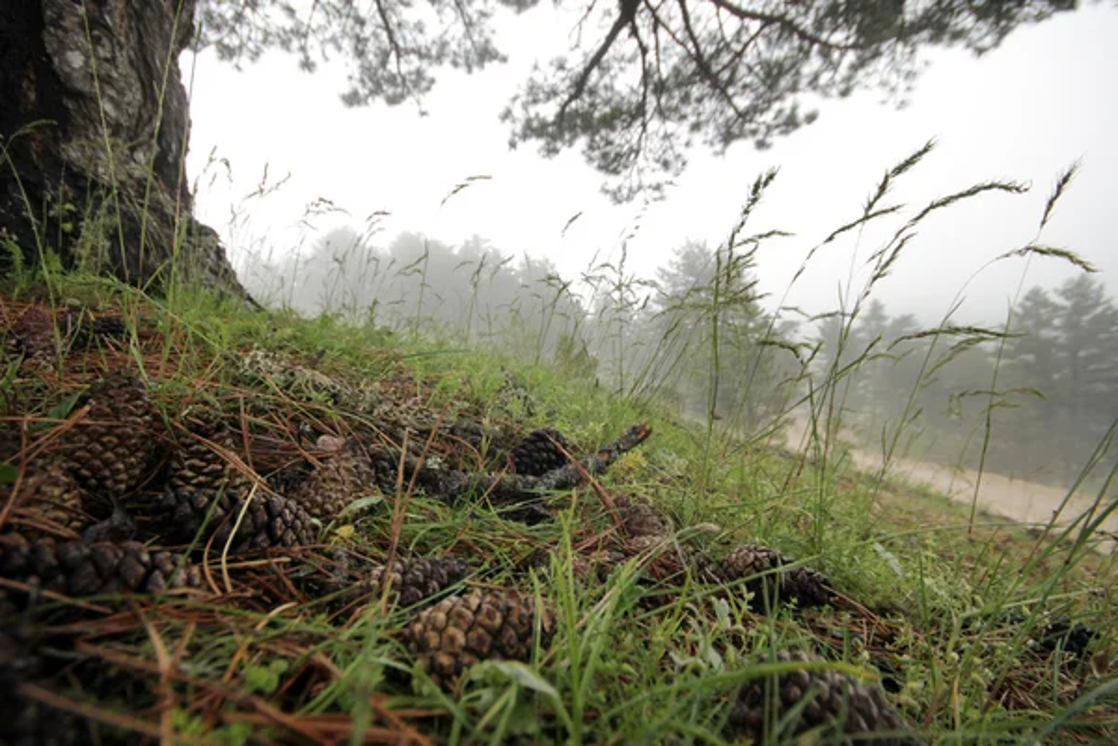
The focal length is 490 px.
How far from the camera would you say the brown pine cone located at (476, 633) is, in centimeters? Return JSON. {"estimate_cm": 17.4}
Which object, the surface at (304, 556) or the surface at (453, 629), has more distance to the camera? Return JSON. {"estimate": "surface at (304, 556)"}
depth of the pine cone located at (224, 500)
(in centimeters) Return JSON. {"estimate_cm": 20.5}
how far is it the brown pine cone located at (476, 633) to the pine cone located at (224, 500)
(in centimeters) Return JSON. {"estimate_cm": 12.1}
